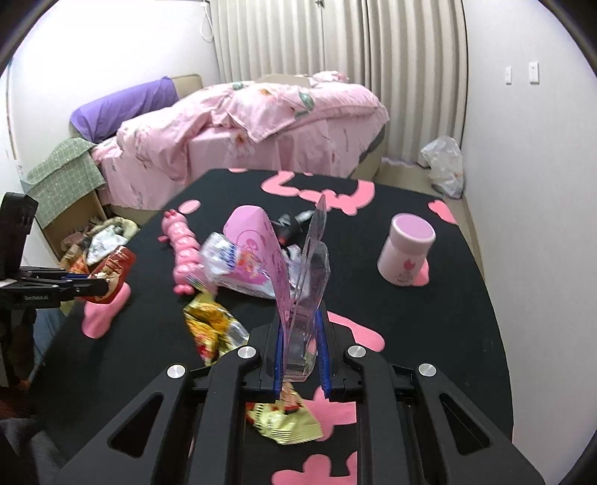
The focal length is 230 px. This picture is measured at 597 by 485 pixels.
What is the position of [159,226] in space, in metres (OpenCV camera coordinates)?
(-0.230, -0.039, 0.329)

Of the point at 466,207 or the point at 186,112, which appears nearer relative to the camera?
the point at 186,112

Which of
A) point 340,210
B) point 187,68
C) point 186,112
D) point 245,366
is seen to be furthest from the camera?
point 187,68

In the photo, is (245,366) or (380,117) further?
(380,117)

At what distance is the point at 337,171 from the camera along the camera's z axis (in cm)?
72.8

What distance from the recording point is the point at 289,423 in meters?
0.126

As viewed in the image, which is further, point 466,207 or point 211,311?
point 466,207

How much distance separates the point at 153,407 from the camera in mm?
48

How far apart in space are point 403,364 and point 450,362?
5.2 cm

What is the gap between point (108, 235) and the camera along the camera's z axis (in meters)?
0.299

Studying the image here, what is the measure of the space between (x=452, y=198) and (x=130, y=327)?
6.015ft

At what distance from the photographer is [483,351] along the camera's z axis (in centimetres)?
16.5

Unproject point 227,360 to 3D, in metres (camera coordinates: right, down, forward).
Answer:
(-0.025, 0.039, 0.072)

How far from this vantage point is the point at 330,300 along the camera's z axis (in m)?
0.230

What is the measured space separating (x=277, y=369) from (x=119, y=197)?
5.556ft

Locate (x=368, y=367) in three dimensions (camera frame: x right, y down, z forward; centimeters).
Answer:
(2.3, 4.0, 6.9)

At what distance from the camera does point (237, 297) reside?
0.756 feet

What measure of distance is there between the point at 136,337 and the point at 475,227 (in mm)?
1488

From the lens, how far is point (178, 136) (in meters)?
0.596

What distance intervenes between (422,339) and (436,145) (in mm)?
1774

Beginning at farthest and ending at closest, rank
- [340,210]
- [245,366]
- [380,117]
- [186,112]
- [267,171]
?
[380,117] > [186,112] > [267,171] > [340,210] > [245,366]

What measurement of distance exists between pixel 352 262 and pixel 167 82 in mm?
2618

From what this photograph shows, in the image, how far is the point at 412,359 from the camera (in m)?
0.174
